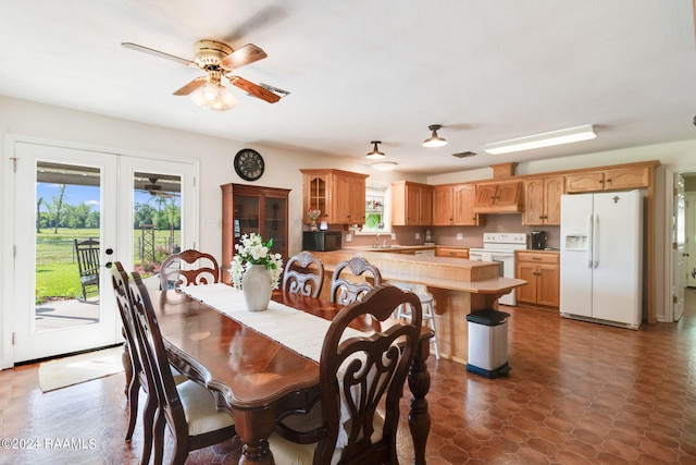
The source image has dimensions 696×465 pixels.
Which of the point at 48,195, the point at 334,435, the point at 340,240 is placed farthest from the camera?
the point at 340,240

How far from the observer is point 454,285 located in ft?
10.1

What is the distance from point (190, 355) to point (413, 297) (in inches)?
36.8

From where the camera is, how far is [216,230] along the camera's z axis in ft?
14.0

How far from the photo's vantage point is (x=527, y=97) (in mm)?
2928

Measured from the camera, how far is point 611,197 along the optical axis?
4.38 m

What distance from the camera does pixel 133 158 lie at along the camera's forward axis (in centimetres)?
364

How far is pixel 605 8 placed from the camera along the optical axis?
175 centimetres

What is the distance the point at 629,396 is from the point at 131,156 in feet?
16.4

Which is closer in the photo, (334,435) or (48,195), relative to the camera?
(334,435)

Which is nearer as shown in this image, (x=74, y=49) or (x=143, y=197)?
(x=74, y=49)

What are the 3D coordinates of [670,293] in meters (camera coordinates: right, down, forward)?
(4.28, 0.81, 4.51)

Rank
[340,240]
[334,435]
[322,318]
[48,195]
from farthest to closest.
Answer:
[340,240] → [48,195] → [322,318] → [334,435]

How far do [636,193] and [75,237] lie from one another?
6348 mm

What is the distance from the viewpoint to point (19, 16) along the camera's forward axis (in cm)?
183

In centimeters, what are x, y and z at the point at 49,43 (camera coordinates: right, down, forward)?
(-183, -116, 209)

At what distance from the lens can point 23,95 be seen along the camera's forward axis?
2934 millimetres

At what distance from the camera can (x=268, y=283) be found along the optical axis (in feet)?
6.84

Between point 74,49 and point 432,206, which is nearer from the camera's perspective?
point 74,49

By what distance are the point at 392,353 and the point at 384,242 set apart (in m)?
5.17

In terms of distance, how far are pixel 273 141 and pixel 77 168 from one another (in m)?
2.10

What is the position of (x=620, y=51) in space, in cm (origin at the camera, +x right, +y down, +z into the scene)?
(174, -115, 217)

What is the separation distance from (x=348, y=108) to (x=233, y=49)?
1.30 metres
